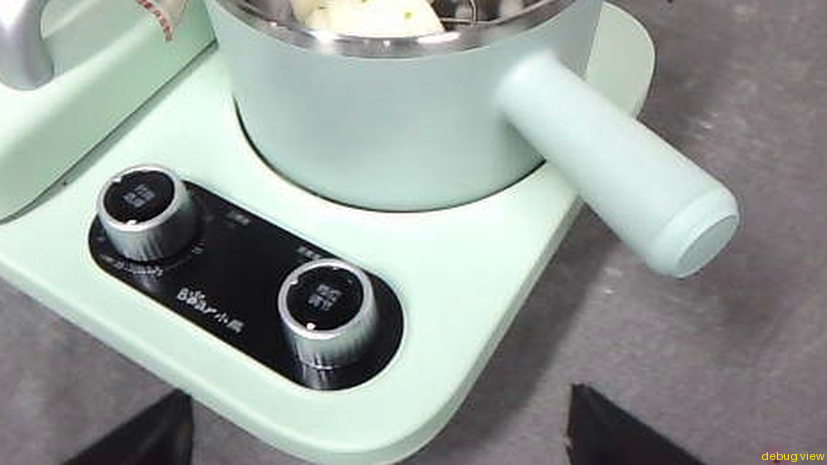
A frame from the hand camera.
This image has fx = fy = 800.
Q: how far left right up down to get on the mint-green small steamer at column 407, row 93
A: You point straight at the mint-green small steamer at column 407, row 93 after moving 0.4 inches to the right and 0.7 inches up.
